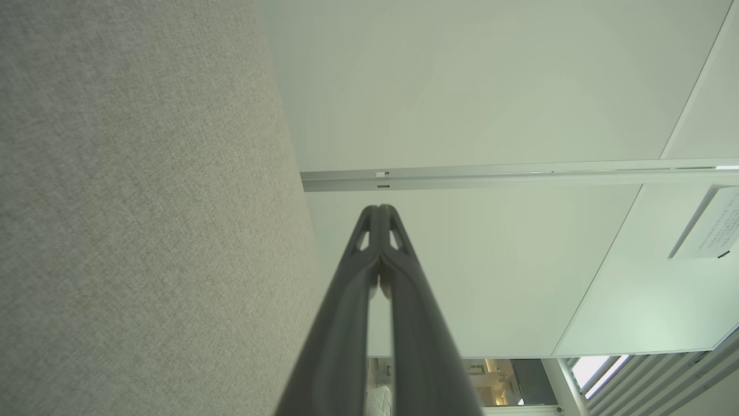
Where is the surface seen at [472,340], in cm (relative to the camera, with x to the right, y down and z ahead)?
(42.4, 61.3, 116.2)

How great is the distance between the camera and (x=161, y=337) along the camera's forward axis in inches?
6.69

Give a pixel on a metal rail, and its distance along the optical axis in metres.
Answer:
(519, 173), 0.734 metres

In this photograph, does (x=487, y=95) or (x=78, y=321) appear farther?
(x=487, y=95)

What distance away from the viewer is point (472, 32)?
22.36 inches

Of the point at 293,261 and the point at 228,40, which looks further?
the point at 293,261

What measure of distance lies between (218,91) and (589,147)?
79.7cm

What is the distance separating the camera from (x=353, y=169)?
0.769 m

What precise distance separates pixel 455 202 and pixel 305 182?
43.7cm

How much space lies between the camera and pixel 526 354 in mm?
1181

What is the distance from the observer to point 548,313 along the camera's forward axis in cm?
104.1

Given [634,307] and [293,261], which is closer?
[293,261]

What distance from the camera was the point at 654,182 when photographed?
0.710 m

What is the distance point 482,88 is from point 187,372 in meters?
0.684

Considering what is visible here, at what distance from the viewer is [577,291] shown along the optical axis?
38.00 inches

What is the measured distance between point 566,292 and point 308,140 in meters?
1.016

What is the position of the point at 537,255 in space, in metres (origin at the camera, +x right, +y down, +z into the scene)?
(0.532, 0.196, 0.888)

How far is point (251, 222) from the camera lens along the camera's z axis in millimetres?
279
